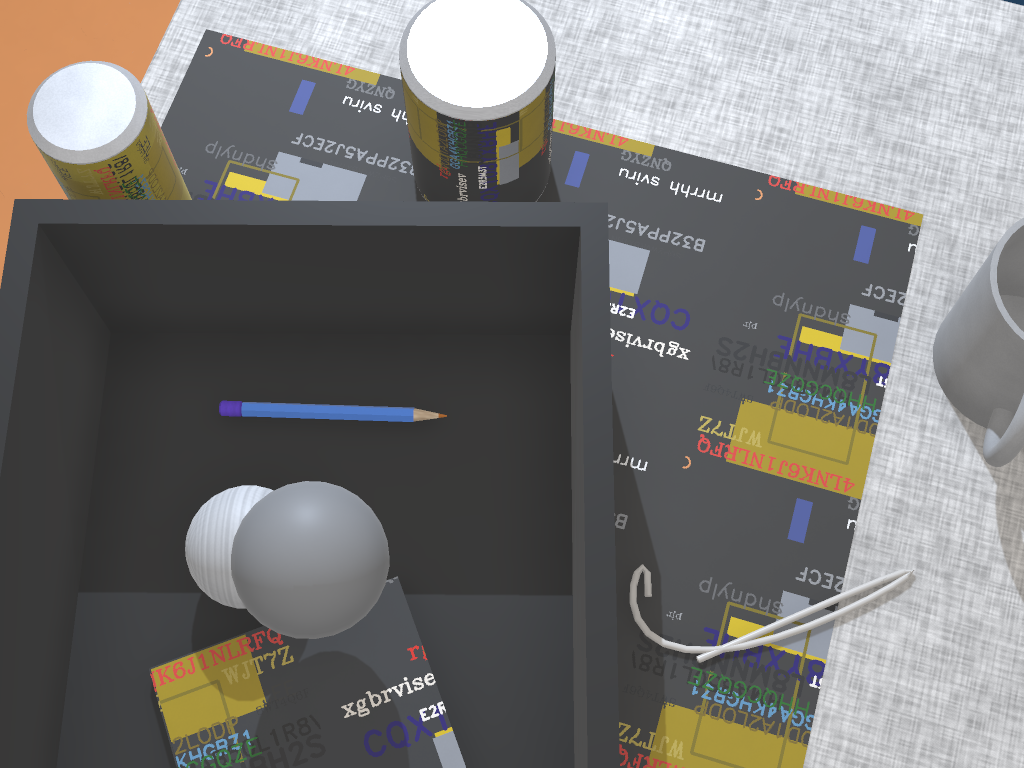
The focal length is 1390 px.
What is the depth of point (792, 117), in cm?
76.3
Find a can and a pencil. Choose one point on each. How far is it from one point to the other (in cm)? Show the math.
Can: pixel (479, 100), depth ≈ 63.8 cm
Pencil: pixel (325, 411), depth ≈ 68.8 cm
Offset in the image plane ≈ 16.4 cm
Depth offset = 68.8 - 63.8 = 5.0 cm
Total distance = √(offset in the image plane² + depth offset²) = √(16.4² + 5.0²) = 17.1 cm
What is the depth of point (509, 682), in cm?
64.6
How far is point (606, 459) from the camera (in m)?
0.563
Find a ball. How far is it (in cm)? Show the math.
Pixel: (310, 560)
Opposite edges: (231, 560), (389, 560)
Span in pixels = 389 - 231 = 158 px
Real span ≈ 6.5 cm
Depth = focal length · real span / span in pixels = 1390 · 6.5 / 158 = 57.2 cm
